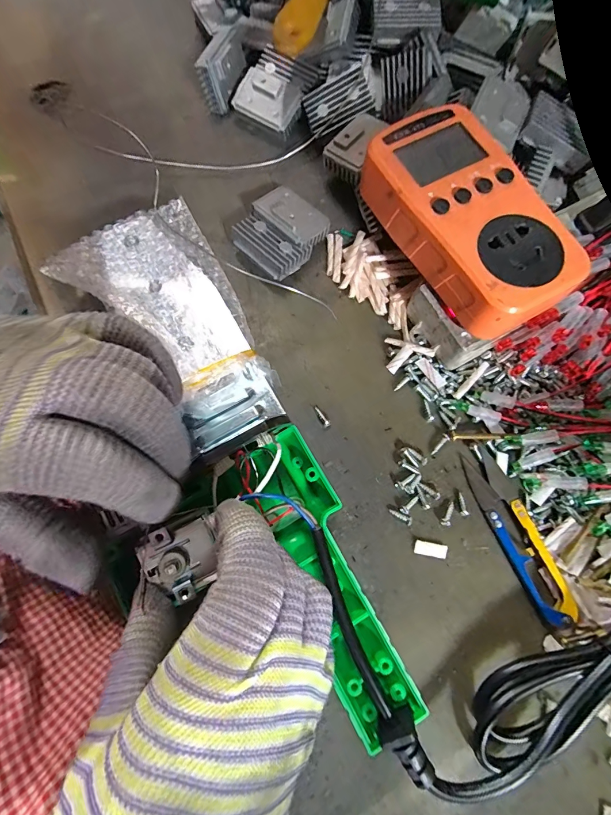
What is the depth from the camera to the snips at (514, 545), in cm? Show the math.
Opposite edges: (465, 446), (563, 627)
Actual size across the view ≈ 11.8 cm
Size in pixels = √((563 − 465)² + (627 − 446)²) = 206 px
Focal length ≈ 370 px
Distance = focal length × actual size / size in pixels = 370 × 11.8 / 206 = 21.2 cm
